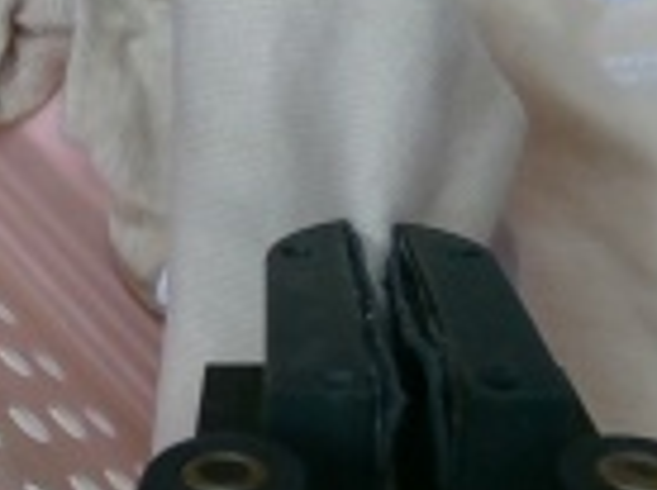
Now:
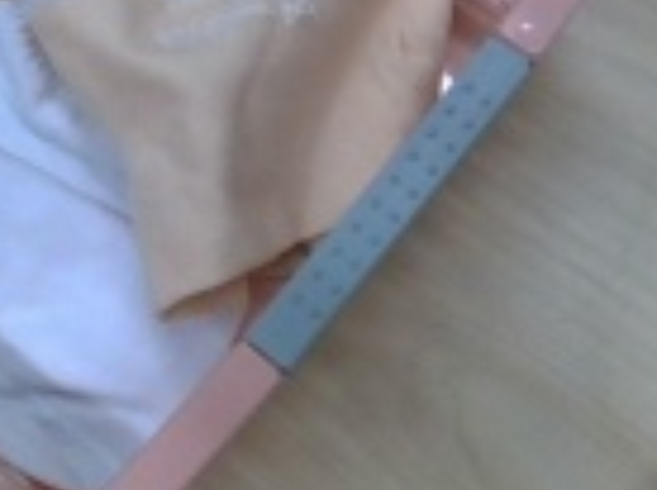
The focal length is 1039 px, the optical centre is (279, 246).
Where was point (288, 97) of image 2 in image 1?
out of view
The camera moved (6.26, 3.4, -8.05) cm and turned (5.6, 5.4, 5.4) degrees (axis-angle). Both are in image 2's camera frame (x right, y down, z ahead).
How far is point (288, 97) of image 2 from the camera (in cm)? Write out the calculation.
Match in image 1: out of view, so can't triangulate
Estimated depth ≈ 25.4 cm
